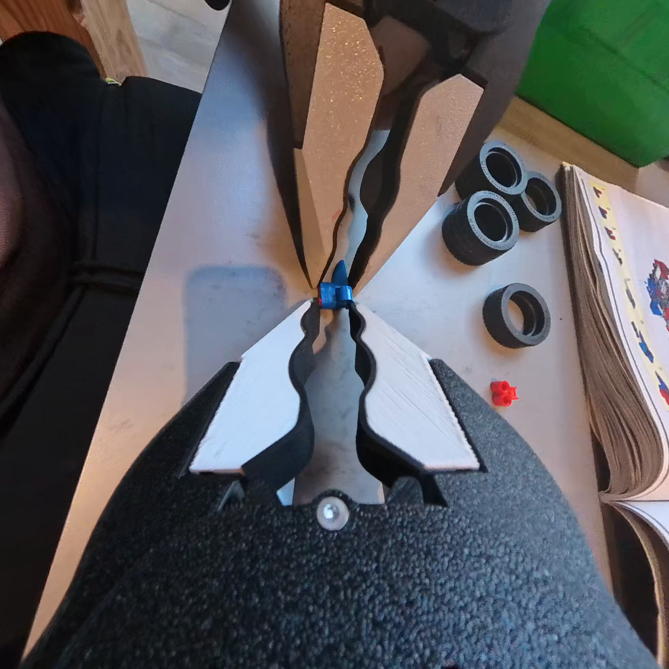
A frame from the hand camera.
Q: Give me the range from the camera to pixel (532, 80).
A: 23.3 cm
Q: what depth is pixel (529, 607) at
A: 4.1 cm
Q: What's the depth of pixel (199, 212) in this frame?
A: 14.5 cm
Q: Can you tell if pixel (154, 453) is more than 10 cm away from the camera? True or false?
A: false
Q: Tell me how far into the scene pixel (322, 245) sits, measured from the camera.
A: 13.0 cm
